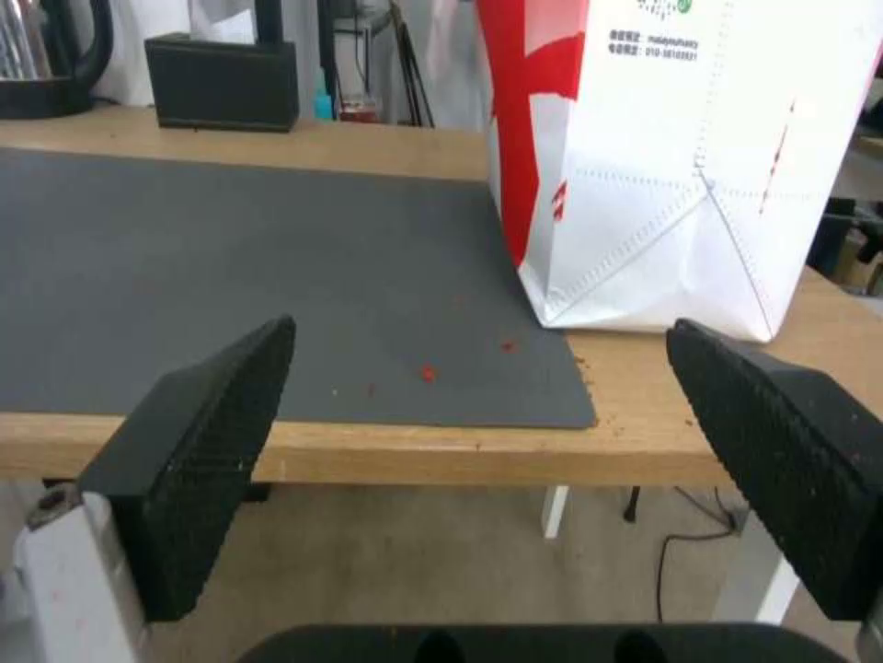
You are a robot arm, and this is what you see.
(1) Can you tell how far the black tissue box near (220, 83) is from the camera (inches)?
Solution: 27.1 inches.
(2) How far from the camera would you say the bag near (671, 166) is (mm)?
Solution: 298 millimetres.
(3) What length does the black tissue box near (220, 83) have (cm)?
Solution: 21.5 centimetres.
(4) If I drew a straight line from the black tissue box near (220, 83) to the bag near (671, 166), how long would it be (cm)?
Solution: 66.9 centimetres.
